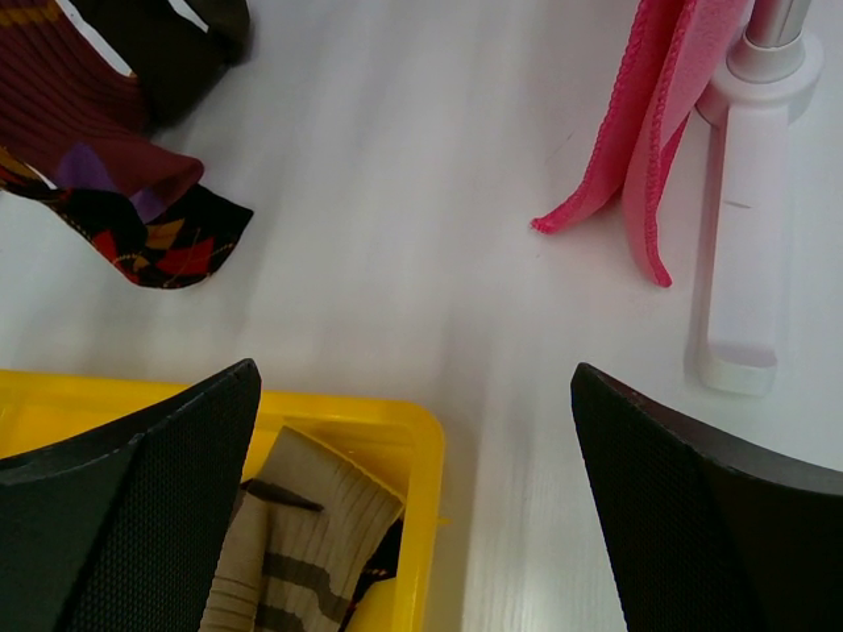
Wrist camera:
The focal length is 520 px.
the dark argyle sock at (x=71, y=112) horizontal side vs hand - Left.
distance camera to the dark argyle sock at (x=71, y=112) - 32.7 centimetres.
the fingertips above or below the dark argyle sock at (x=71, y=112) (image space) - Below.
